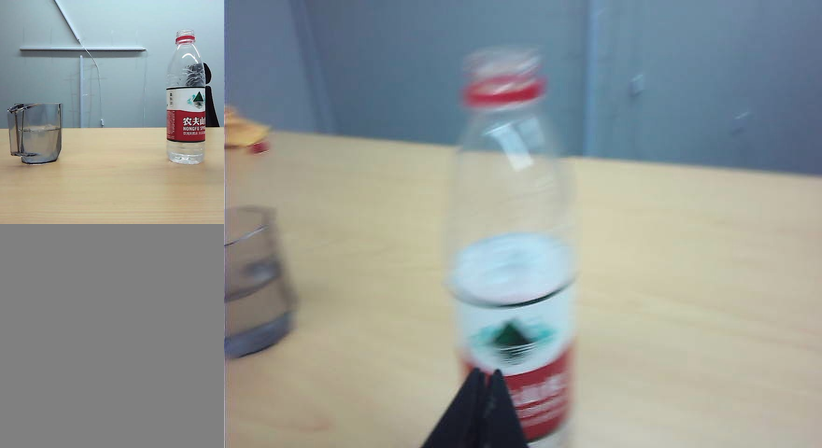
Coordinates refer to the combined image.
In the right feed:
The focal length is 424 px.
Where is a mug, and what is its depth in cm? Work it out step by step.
Position in the image: (252, 281)
Endpoints: (259, 206), (259, 351)
Span in pixels = 351 - 206 = 145 px
True span ≈ 11.8 cm
Depth = focal length × true span / span in pixels = 424 × 11.8 / 145 = 34.5 cm
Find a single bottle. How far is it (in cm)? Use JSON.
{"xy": [512, 253], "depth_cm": 19.1}
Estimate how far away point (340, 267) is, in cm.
46.1
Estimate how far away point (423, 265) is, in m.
0.458
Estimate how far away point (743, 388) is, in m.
0.295
